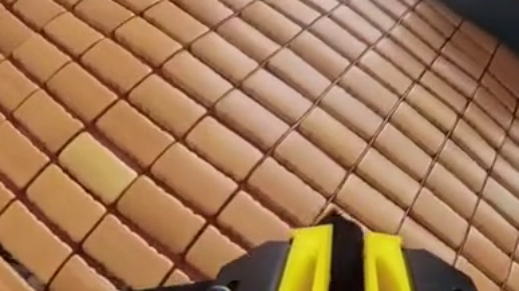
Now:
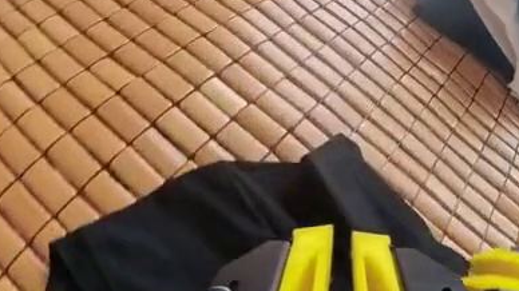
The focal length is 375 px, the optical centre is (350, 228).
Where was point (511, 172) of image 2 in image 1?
out of view
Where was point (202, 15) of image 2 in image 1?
[85, 23]
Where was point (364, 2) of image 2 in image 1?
out of view
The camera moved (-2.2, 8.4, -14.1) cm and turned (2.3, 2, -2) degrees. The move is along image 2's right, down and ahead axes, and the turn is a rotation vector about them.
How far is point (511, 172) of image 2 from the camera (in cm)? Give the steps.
Same point in image 1: out of view, so can't triangulate
Depth by eye: about 43.6 cm
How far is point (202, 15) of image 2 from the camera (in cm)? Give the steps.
Same point in image 1: (85, 23)
Lens distortion: too large to triangulate
Depth by eye: about 32.2 cm
